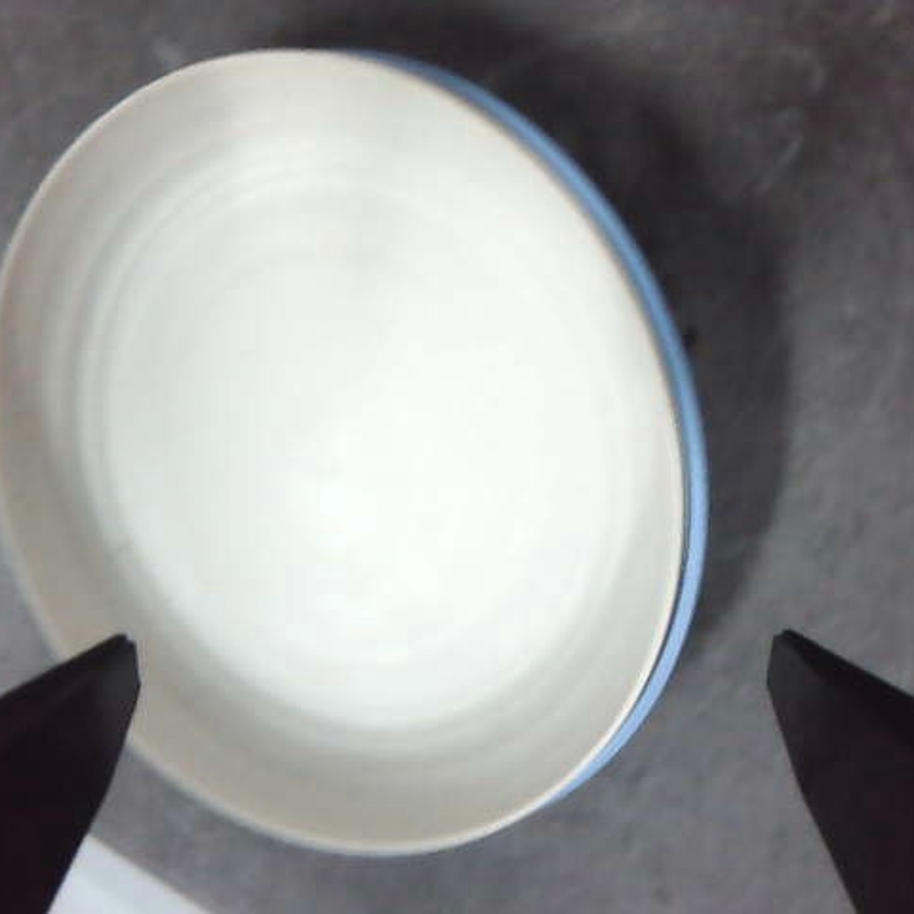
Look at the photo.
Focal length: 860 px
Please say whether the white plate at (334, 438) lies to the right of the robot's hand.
nope
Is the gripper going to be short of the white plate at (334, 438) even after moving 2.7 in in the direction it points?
yep
